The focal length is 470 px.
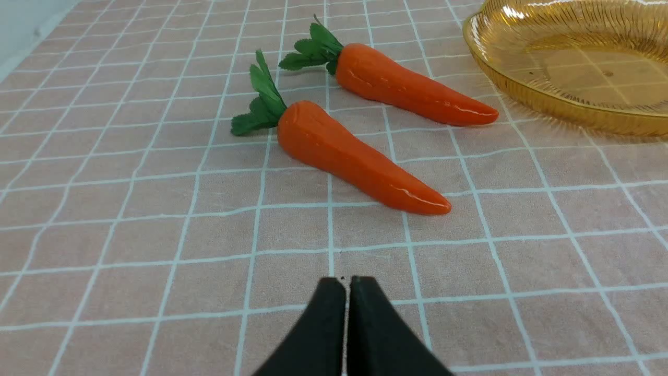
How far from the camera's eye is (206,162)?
1.208 feet

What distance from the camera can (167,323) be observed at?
26.4 centimetres

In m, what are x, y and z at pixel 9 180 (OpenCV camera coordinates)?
(-0.251, -0.010, 0.363)

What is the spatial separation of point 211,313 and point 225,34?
1.212 ft

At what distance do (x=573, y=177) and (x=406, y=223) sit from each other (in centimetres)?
12.4

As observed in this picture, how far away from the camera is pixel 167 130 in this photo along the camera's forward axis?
402 millimetres

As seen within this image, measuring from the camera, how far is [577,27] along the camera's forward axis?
46.0 centimetres

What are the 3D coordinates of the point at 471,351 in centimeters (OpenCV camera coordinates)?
(6.9, 8.0, 24.1)

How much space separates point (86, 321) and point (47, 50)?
390 millimetres

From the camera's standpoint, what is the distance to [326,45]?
41.7 centimetres

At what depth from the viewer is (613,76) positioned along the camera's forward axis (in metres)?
0.423

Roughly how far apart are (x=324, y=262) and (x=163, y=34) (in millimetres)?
390

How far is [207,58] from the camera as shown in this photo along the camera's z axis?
0.497 metres

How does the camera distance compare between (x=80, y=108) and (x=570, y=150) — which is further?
(x=80, y=108)

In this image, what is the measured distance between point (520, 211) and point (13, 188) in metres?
0.366

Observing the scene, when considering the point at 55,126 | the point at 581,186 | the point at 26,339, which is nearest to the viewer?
the point at 26,339

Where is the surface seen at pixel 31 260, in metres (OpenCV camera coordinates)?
(-0.195, 0.043, 0.302)

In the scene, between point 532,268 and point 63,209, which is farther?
point 63,209

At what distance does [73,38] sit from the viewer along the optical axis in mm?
546

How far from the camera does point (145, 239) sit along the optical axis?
12.24 inches

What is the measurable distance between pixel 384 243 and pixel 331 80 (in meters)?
0.209

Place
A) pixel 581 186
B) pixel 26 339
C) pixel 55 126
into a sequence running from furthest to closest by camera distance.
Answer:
pixel 55 126, pixel 581 186, pixel 26 339

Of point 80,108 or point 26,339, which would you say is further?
point 80,108
